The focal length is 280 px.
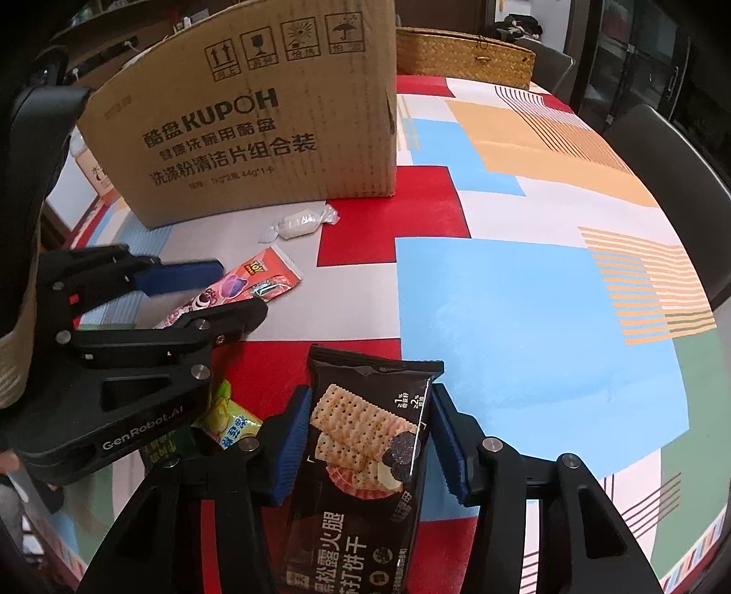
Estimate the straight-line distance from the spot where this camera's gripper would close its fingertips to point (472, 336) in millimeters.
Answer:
59

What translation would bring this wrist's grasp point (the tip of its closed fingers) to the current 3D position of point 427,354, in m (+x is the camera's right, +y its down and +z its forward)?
(0.028, -0.017, 0.007)

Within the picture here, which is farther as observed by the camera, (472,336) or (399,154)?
(399,154)

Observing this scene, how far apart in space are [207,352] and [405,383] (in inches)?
3.21

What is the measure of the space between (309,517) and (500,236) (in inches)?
7.48

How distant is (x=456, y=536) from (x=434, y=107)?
1.322 ft

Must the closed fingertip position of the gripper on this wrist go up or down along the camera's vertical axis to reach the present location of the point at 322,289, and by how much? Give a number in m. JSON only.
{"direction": "up", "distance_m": 0.051}

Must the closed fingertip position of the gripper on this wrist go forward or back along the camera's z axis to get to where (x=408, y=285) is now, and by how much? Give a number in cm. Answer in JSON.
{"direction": "forward", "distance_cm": 2.5}

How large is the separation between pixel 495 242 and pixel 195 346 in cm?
17.6

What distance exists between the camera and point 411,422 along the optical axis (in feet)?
0.345

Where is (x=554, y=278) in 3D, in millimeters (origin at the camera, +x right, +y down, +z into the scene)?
(119, -23, 152)

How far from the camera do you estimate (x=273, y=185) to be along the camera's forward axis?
0.174 m

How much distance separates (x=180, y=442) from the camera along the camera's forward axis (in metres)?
0.107

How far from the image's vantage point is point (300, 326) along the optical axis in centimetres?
14.7

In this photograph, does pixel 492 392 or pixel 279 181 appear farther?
pixel 279 181

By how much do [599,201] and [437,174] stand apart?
0.170 meters

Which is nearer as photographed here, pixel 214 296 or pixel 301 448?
pixel 301 448

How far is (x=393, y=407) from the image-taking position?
10.9cm

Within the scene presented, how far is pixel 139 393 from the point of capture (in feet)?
0.221

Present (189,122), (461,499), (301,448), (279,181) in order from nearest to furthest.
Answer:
(461,499), (301,448), (189,122), (279,181)

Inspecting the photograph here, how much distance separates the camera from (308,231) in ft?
0.570

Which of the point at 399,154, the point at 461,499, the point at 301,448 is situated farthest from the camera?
the point at 399,154

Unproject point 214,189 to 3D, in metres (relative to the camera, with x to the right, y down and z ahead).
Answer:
(-0.114, -0.093, 0.171)

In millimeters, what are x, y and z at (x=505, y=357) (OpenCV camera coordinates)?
(70, 22, 132)

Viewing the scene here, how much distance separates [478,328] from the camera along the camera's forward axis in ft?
0.460

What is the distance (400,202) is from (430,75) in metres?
0.363

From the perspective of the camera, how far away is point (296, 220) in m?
0.170
